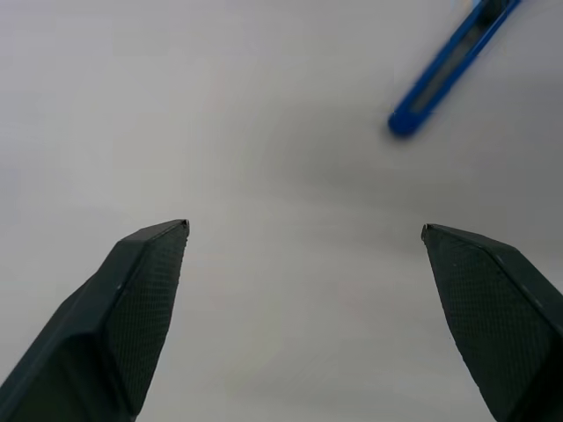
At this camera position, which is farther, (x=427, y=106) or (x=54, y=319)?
(x=427, y=106)

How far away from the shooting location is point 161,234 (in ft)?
0.270

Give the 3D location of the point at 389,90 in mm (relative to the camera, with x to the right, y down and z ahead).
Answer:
(54, -61, 172)

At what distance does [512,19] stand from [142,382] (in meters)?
0.215

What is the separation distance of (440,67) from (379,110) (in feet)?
0.122

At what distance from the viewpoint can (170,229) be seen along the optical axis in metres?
0.089

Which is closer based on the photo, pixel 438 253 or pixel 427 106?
pixel 438 253

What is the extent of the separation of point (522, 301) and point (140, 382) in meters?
0.076

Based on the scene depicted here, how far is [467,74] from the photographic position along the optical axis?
166 mm

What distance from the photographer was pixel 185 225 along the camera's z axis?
0.330 feet

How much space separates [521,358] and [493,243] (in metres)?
0.024

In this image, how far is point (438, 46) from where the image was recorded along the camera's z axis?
17.2cm

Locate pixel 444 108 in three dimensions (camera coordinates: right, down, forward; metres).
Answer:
(0.078, -0.050, 0.164)

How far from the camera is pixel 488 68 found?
163 mm

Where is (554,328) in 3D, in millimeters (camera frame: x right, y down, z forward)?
(45, 19, 56)

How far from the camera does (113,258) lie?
0.070 metres

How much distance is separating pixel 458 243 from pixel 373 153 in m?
0.087

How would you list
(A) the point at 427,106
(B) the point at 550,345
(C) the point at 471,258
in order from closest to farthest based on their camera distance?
(B) the point at 550,345
(C) the point at 471,258
(A) the point at 427,106

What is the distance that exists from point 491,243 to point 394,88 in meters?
0.119

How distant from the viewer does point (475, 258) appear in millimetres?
75

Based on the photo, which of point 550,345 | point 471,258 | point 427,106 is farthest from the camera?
point 427,106

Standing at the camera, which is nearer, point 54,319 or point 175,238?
point 54,319

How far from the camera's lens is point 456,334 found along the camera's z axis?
0.275 feet
